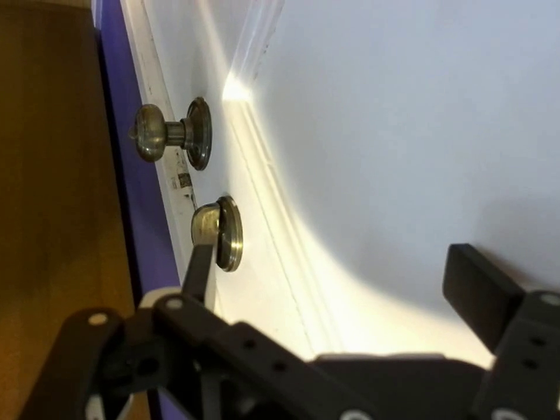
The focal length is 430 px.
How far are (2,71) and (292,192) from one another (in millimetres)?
964

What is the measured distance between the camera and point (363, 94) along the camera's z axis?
8.83 inches

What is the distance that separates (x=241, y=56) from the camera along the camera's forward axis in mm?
330

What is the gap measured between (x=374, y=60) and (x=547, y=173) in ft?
0.334

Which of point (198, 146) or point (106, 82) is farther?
point (106, 82)

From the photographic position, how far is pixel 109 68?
1.020 meters

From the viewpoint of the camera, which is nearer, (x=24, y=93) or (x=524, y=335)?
(x=524, y=335)

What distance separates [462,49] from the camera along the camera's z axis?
0.565 ft

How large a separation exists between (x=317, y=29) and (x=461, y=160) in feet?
0.432

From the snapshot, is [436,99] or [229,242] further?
[229,242]

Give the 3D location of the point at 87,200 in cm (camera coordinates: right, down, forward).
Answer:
(-37.8, -1.9, 81.8)

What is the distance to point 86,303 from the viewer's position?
27.31 inches

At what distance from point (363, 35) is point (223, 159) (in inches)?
6.93

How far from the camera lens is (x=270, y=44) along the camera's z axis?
31.2cm

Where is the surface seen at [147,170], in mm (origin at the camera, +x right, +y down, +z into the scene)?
(-207, -61, 655)

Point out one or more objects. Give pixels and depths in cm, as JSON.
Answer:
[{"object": "brass doorknob", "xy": [149, 133], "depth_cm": 38.1}, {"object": "door", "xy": [370, 146], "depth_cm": 22.1}, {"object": "round lock", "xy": [230, 233], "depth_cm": 34.0}, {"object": "brown cabinet", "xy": [2, 174], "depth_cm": 78.3}]

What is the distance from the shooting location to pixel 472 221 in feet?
0.563

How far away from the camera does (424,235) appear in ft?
0.634
